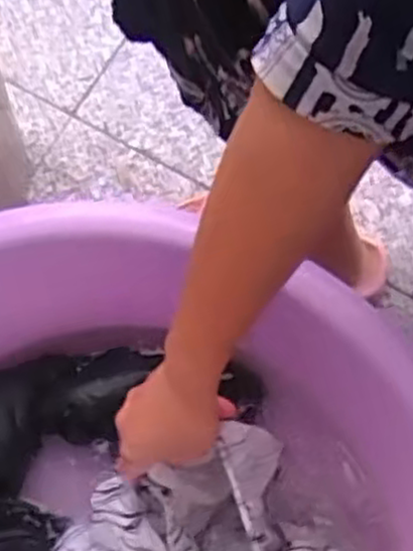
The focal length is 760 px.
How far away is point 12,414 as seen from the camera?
63.7cm

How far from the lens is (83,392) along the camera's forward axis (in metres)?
0.65

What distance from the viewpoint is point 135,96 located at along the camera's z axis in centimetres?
84.5

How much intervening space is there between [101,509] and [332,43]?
0.42 meters

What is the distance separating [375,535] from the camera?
22.77 inches

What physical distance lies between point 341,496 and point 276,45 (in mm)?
376

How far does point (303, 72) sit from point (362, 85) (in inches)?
1.05

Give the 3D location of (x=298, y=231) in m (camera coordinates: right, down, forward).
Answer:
(0.050, -0.023, 0.418)

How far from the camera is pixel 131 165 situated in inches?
32.35

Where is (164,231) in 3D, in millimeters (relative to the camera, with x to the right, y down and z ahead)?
(-31, -31, 578)

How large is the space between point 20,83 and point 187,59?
36.1 centimetres

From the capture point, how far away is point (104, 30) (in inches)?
34.27

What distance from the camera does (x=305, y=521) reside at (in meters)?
0.60

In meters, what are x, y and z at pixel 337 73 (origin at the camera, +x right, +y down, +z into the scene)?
(0.058, -0.087, 0.345)

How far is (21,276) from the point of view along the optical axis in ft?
1.99

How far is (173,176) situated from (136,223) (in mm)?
243

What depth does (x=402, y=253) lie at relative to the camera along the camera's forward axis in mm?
750
